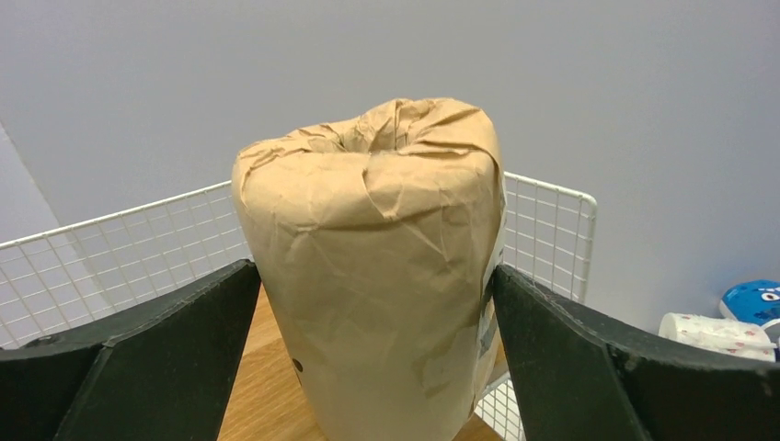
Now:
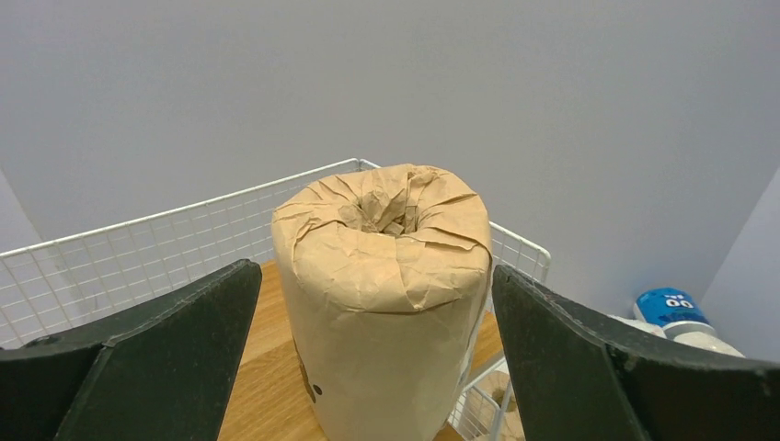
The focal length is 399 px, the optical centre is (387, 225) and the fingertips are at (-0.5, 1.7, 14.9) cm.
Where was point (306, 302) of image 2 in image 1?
[258, 235]
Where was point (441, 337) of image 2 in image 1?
[434, 268]
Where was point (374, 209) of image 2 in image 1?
[360, 146]
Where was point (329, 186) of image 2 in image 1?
[309, 130]
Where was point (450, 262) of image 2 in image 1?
[435, 165]
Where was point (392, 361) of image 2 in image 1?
[374, 307]
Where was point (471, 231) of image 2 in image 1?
[468, 138]
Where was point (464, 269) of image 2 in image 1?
[454, 169]
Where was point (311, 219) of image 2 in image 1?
[273, 150]
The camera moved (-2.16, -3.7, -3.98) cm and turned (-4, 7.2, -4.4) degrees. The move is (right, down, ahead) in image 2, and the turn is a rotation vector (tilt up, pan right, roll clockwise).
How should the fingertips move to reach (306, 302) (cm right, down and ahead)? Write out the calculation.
Match in image 1: (258, 235)
Lens distortion: small
Without the rotation = (258, 235) rotated by (4, -7.2, 4.4) degrees = (200, 194)
Shift in y = 194 − 302 = -108 px
Pixels from centre = 194 − 225 = -31 px
Depth = (focal length × move down − pixels from centre × move ahead) / shift = (399 × (-3.7) − (-31) × (-3.98)) / (-108) = (-1476.3 − 123.38) / (-108) = -1599.68 / (-108) = 14.8 cm
Right of the camera = (x − centre x) × depth / focal length = (306 − 387) × 14.8 / 399 = -3.0 cm
Down from the camera = (y − centre y) × depth / focal length = (302 − 225) × 14.8 / 399 = 2.9 cm
From the fingertips = (right, down, depth) − fingertips = (-3.0, 2.9, 14.8) − (-0.5, 1.7, 14.9) = (-2.5, 1.2, -0.1) cm
Between the fingers? maybe
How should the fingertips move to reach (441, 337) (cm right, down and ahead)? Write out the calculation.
Match in image 1: (434, 268)
Lens distortion: small
Without the rotation = (434, 268) rotated by (4, -7.2, 4.4) degrees = (381, 241)
Shift in y = 241 − 337 = -96 px
Pixels from centre = 241 − 225 = 16 px
Depth = (focal length × move down − pixels from centre × move ahead) / shift = (399 × (-3.7) − 16 × (-3.98)) / (-96) = (-1476.3 − (-63.68)) / (-96) = -1412.62 / (-96) = 14.7 cm
Right of the camera = (x − centre x) × depth / focal length = (441 − 387) × 14.7 / 399 = 2.0 cm
Down from the camera = (y − centre y) × depth / focal length = (337 − 225) × 14.7 / 399 = 4.1 cm
From the fingertips = (right, down, depth) − fingertips = (2.0, 4.1, 14.7) − (-0.5, 1.7, 14.9) = (2.5, 2.4, -0.2) cm
Between the fingers? maybe
